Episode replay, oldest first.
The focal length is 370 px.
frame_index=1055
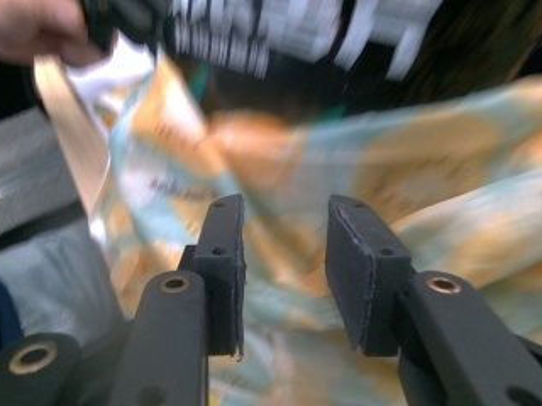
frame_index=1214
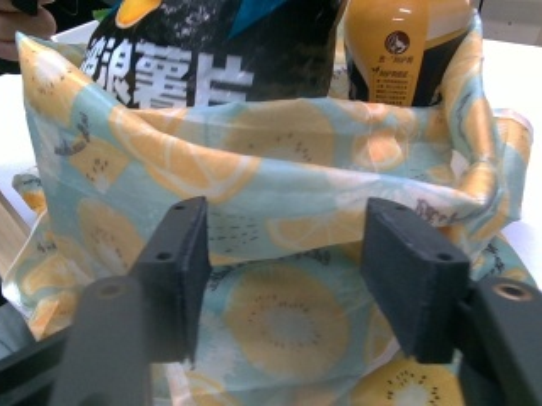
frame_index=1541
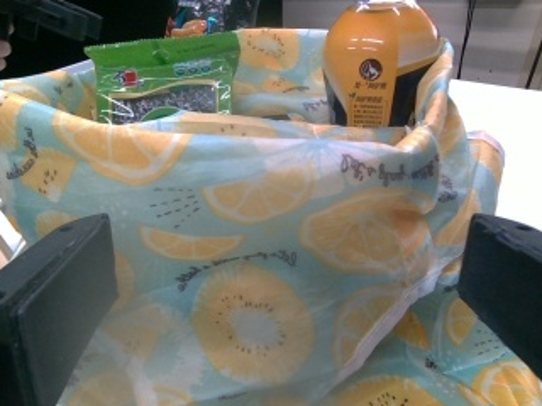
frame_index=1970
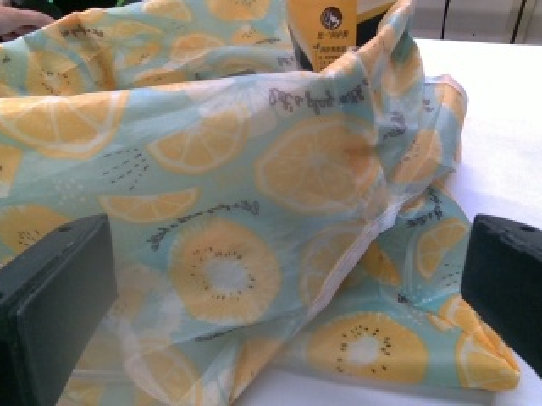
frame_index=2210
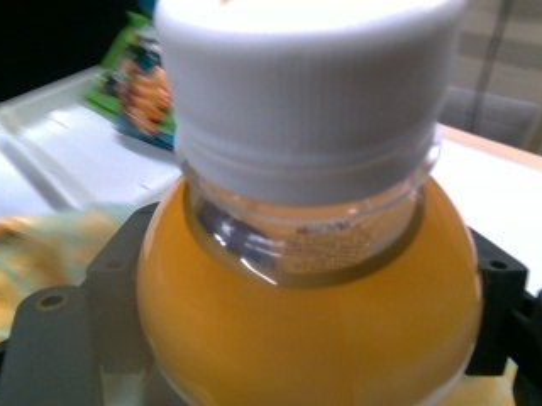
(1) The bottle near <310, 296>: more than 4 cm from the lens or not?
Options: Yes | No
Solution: Yes
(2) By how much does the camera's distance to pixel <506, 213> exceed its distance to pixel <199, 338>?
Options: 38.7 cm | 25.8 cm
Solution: 25.8 cm
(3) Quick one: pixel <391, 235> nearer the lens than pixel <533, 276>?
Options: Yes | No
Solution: Yes
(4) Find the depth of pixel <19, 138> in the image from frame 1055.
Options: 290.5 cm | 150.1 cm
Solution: 150.1 cm
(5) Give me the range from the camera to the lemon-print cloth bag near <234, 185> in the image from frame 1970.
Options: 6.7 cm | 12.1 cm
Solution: 12.1 cm
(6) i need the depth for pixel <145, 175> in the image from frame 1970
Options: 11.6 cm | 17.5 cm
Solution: 11.6 cm
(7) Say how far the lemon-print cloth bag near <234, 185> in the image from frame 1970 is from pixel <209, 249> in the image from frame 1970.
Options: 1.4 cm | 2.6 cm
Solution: 2.6 cm
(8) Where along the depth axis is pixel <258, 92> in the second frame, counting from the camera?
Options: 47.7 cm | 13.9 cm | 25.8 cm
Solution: 13.9 cm
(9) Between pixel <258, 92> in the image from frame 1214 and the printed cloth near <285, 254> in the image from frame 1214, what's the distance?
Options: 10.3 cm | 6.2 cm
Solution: 6.2 cm
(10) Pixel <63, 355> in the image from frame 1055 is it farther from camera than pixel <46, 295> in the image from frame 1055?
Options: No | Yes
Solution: No
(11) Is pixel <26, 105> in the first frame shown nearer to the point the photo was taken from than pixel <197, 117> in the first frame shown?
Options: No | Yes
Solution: No
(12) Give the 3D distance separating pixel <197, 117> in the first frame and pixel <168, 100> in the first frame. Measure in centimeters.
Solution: 1.9 cm
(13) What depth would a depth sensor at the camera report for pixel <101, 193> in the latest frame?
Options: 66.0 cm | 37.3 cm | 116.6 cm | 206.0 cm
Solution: 37.3 cm
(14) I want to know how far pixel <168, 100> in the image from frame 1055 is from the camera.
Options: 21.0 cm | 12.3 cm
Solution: 21.0 cm
